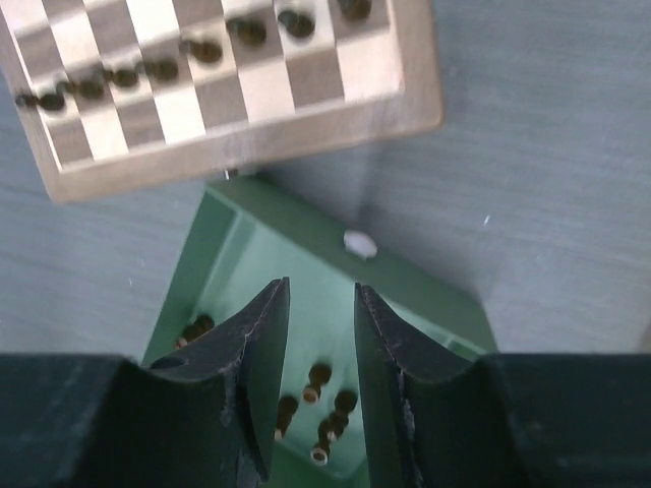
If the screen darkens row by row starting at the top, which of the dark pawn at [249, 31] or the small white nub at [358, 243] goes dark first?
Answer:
The dark pawn.
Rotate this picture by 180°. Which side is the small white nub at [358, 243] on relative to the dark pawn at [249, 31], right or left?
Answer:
Left.
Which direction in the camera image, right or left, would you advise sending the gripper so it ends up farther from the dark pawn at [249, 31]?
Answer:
Right.
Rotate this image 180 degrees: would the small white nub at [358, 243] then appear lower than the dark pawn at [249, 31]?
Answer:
No.
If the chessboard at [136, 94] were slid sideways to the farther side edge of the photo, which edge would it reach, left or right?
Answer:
Right.
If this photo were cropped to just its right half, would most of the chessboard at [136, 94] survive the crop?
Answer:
No.
